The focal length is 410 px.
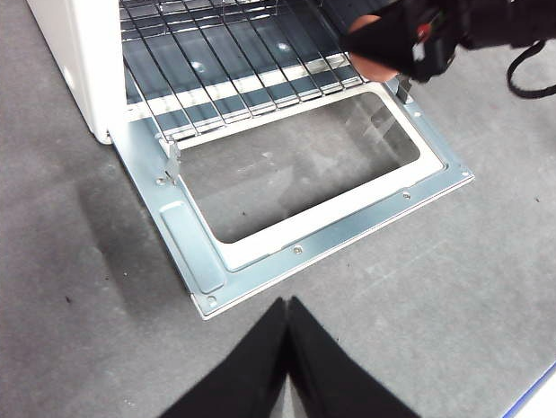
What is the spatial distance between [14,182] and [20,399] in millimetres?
158

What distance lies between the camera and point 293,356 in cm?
10.3

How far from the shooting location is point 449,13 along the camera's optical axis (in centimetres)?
30.5

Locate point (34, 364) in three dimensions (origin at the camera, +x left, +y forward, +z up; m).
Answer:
(0.159, 0.271, -0.101)

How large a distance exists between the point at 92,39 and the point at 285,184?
203 mm

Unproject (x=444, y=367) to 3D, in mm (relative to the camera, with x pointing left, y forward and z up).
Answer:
(-142, 346, -135)

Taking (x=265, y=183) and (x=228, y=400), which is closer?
(x=228, y=400)

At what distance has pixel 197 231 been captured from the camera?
0.992ft

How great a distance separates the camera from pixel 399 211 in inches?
13.87

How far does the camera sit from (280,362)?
10.1 centimetres

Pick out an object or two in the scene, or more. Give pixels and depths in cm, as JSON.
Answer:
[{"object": "tabletop", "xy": [75, 262], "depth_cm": 30.6}]

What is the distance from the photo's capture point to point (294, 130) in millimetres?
421

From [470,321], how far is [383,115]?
0.779ft

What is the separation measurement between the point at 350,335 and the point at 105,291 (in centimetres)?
19.4

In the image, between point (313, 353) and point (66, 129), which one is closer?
point (313, 353)

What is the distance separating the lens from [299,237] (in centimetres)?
31.9

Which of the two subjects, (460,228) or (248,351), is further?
(460,228)

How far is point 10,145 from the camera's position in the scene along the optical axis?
33.4 cm
